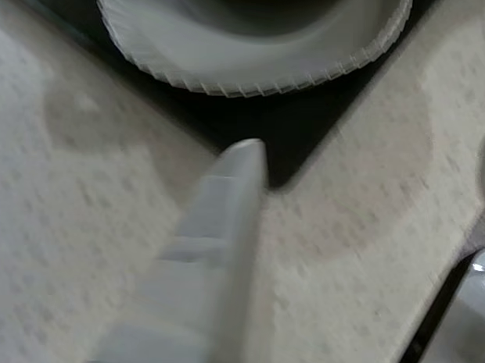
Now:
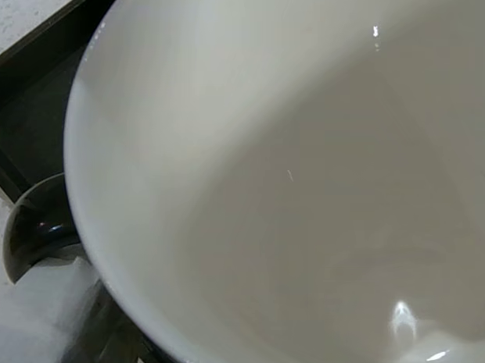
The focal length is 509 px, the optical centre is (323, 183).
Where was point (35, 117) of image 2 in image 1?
out of view
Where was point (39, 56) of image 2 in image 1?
out of view
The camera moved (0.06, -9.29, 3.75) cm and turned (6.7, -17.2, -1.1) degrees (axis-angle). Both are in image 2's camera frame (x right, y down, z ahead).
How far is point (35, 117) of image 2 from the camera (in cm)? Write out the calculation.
In image 1: out of view, so can't triangulate
Depth by eye ~ 21.9 cm
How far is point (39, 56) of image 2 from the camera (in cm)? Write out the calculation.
In image 1: out of view, so can't triangulate
Depth by eye ~ 22.5 cm
